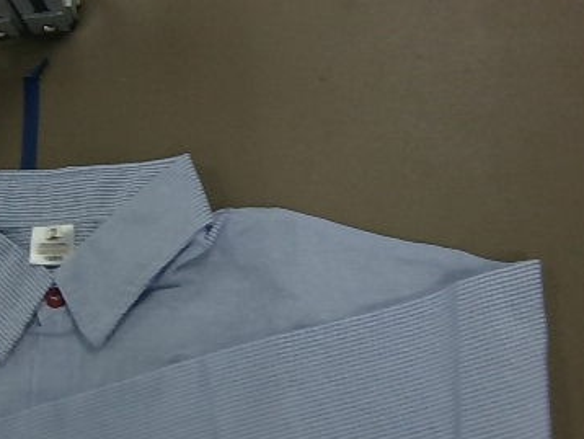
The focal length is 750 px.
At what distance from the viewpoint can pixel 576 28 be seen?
18.66 inches

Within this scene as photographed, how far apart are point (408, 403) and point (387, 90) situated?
18.4 cm

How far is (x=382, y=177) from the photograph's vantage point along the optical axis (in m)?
0.45

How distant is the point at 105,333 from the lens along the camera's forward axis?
0.42m

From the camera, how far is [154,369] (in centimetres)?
42.0

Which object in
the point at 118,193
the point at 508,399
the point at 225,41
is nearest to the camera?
the point at 508,399

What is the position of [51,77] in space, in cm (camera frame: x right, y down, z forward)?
(-15.4, -9.1, 46.9)

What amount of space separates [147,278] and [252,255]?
0.06m

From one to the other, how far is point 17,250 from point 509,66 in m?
0.32

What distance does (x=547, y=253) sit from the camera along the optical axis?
43.7 centimetres

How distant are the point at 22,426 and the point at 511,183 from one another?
309 mm

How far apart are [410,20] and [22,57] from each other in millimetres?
249

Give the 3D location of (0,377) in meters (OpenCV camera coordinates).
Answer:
(-0.166, 0.090, 0.420)

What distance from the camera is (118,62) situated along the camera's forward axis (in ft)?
1.55

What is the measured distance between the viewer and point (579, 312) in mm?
428

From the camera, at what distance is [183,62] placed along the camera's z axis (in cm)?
47.2

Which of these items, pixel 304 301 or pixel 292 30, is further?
pixel 292 30

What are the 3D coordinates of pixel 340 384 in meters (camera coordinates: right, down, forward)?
(0.026, 0.089, 0.417)

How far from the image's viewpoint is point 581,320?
0.43 metres

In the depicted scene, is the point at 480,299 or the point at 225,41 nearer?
the point at 480,299

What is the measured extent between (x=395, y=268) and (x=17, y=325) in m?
0.22

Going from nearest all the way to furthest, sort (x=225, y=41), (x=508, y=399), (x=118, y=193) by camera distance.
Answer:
(x=508, y=399), (x=118, y=193), (x=225, y=41)

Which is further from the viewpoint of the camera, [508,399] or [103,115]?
[103,115]
